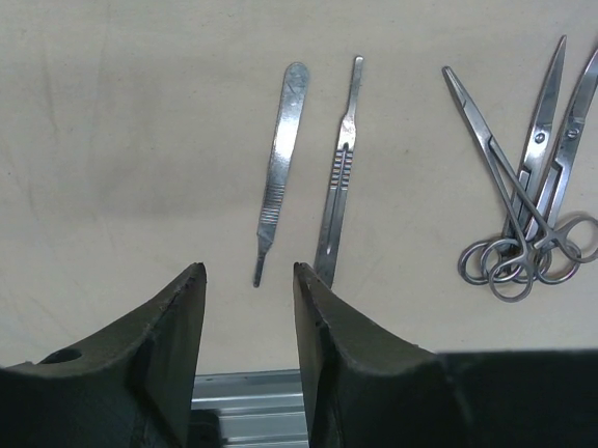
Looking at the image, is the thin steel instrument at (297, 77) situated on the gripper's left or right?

Right for the thin steel instrument at (297, 77).

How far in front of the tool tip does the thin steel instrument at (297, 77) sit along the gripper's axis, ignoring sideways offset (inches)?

3.6 inches in the pointing direction.

